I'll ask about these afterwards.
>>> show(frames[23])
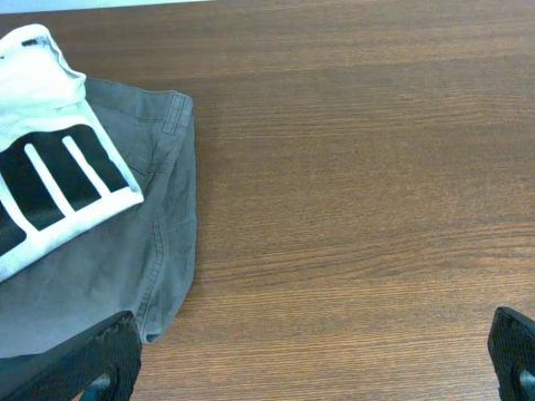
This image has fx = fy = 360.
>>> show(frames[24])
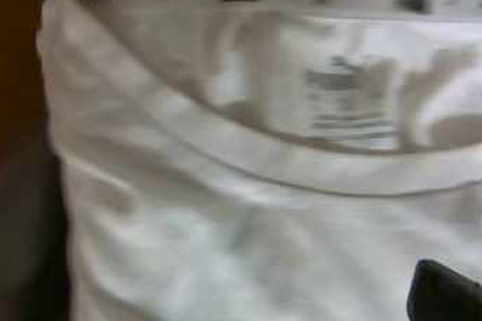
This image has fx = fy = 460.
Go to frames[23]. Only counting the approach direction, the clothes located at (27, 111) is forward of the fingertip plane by 24 cm.
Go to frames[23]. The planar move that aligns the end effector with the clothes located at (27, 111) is 25 cm left and 1 cm up.
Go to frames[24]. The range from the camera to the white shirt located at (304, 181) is 14 cm.
